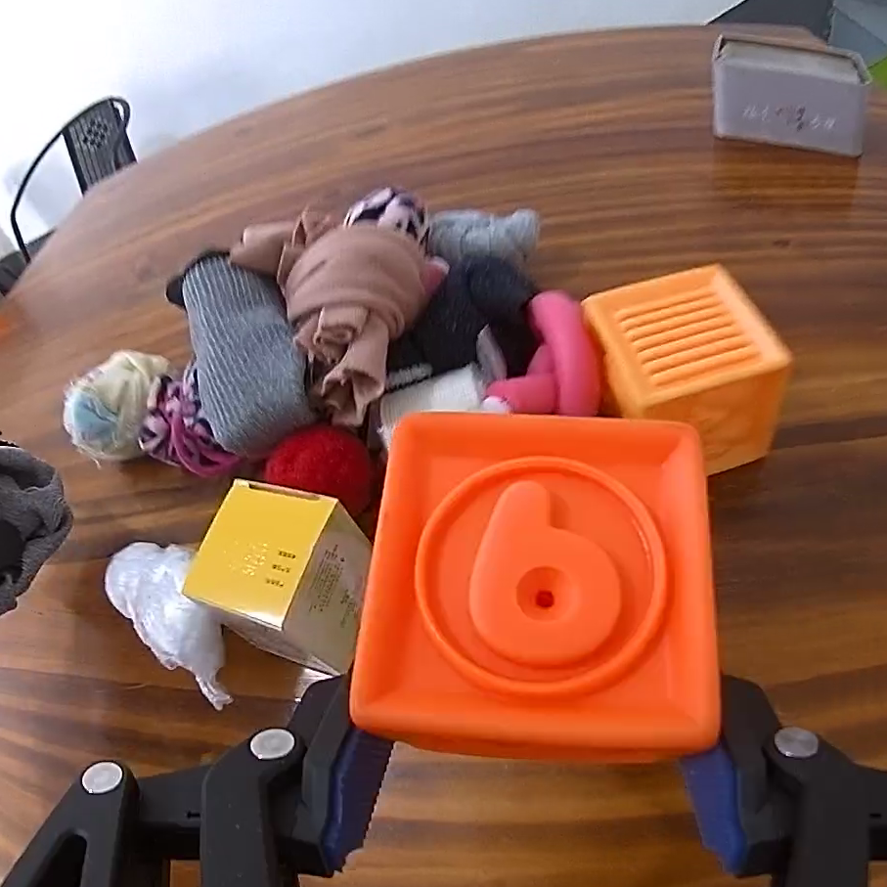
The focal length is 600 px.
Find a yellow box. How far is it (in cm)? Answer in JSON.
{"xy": [280, 558], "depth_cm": 16.4}
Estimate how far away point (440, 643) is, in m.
0.079
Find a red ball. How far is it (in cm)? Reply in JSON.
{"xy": [324, 462], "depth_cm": 20.5}
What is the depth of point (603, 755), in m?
0.081
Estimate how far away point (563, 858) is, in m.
0.152
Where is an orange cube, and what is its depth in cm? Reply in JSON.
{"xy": [687, 351], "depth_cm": 18.2}
